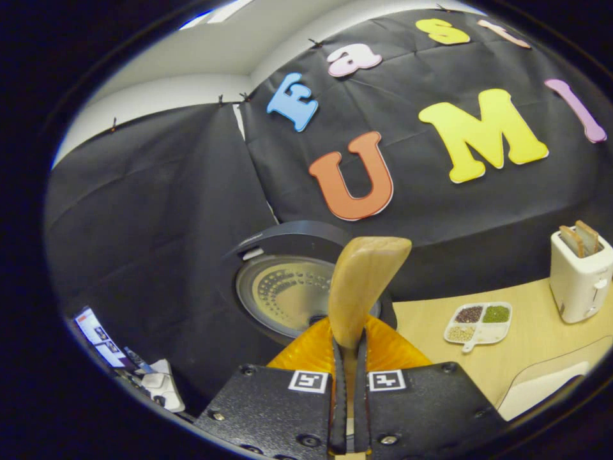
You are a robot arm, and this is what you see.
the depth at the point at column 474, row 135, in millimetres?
roughly 395 mm

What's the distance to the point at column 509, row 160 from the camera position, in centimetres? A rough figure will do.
roughly 34 cm

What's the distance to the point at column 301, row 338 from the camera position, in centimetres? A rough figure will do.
roughly 10 cm

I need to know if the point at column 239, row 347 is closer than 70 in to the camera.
yes

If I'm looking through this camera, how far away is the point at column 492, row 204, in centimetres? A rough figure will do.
roughly 41 cm

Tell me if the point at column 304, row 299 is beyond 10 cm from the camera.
yes

